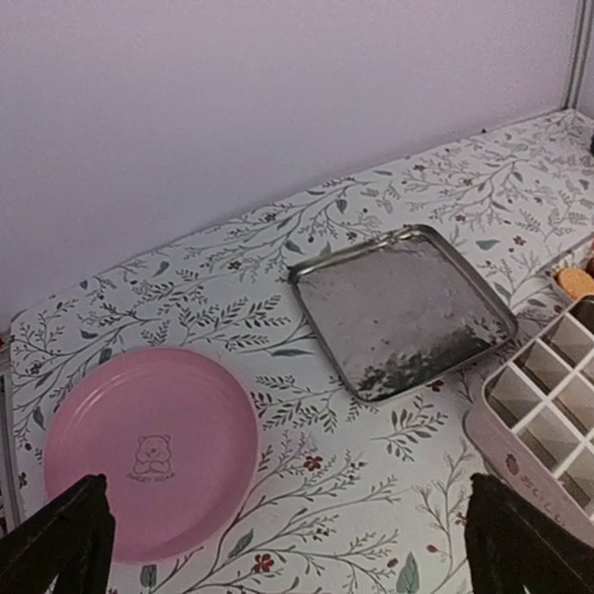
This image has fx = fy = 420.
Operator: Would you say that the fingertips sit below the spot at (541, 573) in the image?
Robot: no
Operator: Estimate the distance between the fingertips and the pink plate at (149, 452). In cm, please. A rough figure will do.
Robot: 28 centimetres
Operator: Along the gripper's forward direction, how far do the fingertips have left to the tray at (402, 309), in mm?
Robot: 299 millimetres
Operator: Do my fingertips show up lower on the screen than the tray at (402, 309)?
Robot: yes
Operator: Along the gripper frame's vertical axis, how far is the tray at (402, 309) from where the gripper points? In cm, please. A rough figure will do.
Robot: down by 11 centimetres
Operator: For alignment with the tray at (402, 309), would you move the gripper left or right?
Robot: right
